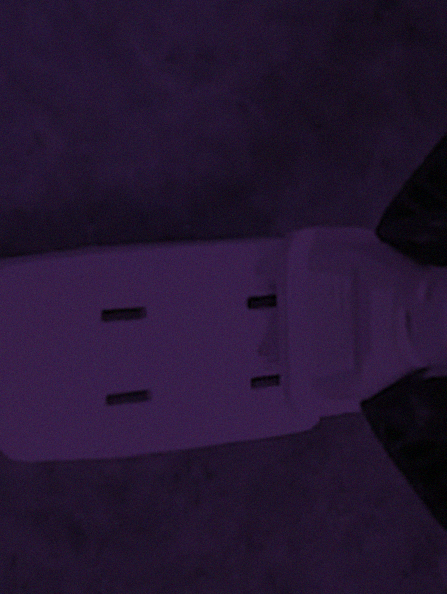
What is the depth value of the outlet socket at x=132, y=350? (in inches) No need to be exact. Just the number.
5
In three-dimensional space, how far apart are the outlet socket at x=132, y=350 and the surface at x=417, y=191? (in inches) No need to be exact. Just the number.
2
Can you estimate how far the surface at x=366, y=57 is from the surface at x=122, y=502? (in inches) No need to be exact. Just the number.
4
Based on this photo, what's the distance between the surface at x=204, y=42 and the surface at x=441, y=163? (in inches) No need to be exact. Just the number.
3
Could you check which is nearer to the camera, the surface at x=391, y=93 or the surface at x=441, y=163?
surface at x=441, y=163
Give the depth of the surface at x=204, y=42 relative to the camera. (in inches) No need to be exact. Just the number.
7
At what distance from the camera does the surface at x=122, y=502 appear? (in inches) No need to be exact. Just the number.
6
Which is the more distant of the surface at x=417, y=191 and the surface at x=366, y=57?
surface at x=366, y=57
